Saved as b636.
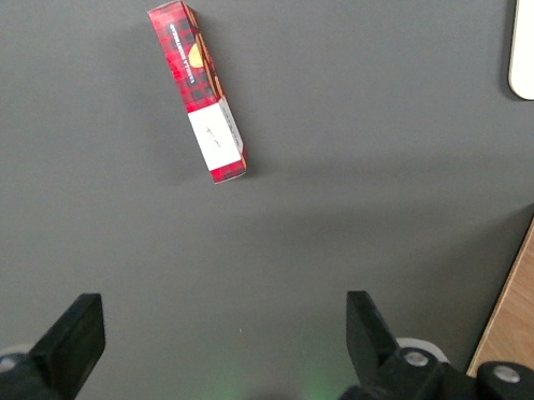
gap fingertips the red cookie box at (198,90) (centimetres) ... 36.3
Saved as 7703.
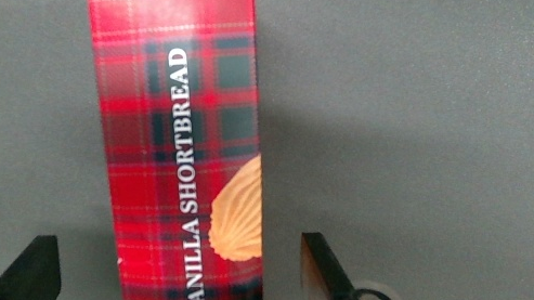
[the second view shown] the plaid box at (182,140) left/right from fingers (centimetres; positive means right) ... 0.5
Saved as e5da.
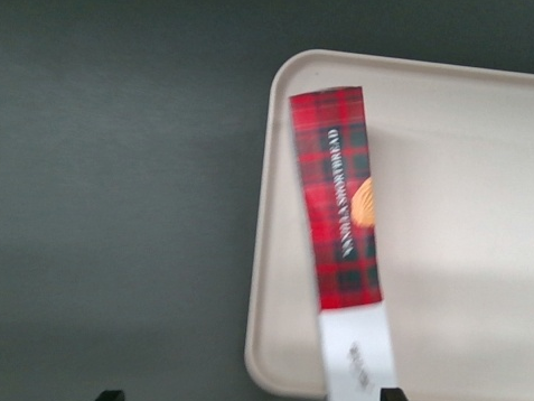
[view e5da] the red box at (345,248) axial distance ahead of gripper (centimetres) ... 8.7
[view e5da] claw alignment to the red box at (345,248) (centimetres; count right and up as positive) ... 4.8, 4.1
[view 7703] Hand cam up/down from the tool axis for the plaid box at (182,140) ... up
